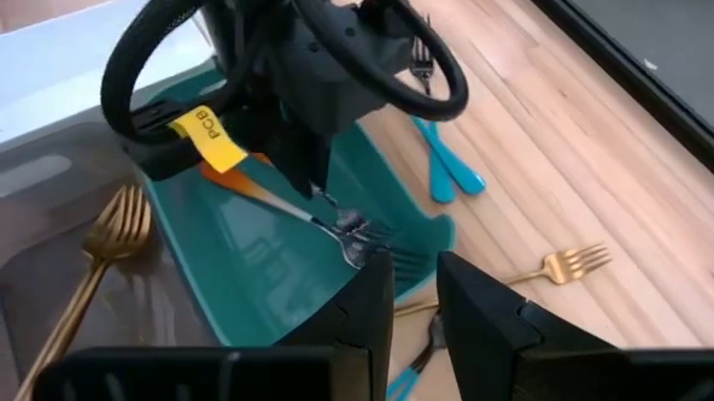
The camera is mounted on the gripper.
In the camera's picture, would you move the gripper up or down to point at the gold fork seen at 567,266? Answer: Down
Would the hand remain short of the orange handle seen at 245,180 following a 48 centimetres forward move along its axis? True or false? Answer: False
How far is it, along the gripper's heading, from the fingertips to the gold fork seen at 567,266? [cm] No need to be exact. Write numbers in words. Answer: Seventeen centimetres
Gripper needs to go left or right to reach the gold fork seen at 567,266? Answer: Right
quick check: the orange handle seen at 245,180 left or right of the tool tip Answer: Left
